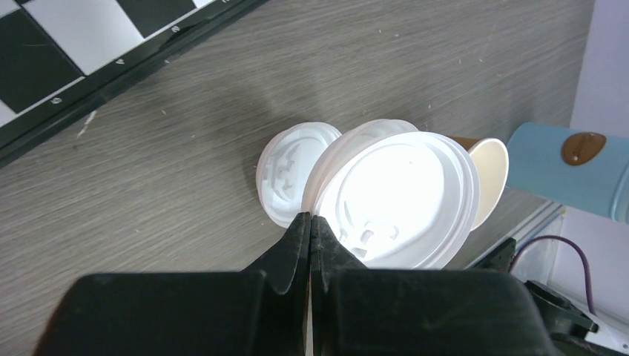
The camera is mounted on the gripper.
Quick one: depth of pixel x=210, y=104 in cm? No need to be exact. 23cm
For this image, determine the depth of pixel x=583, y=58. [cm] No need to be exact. 52cm
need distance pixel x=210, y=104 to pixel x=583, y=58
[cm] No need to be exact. 61cm
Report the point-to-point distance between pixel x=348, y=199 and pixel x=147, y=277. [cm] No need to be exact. 13cm
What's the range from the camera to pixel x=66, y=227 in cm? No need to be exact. 20cm
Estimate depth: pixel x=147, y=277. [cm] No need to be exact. 3cm
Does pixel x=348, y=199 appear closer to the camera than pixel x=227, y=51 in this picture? Yes
